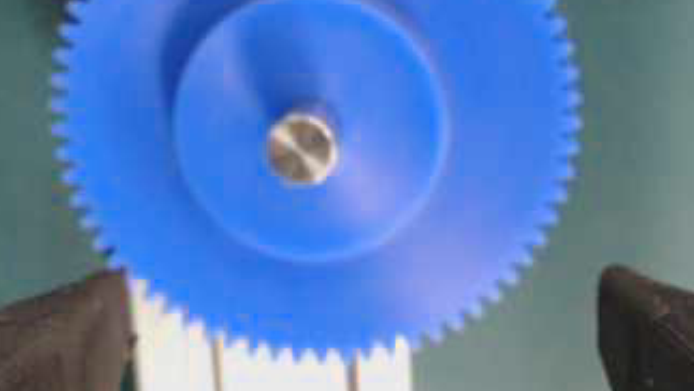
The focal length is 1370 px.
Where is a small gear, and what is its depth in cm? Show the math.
Position in the image: (316, 99)
Edges: (60, 153), (572, 62)
Apparent span = sqrt((572 - 60)^2 + (153 - 62)^2) = 520 px
Real span: about 9.9 cm
Depth = focal length * real span / apparent span = 1370 * 9.9 / 520 = 26.1 cm
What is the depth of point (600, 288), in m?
0.162
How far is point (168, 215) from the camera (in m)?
0.261
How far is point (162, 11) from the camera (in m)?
0.252
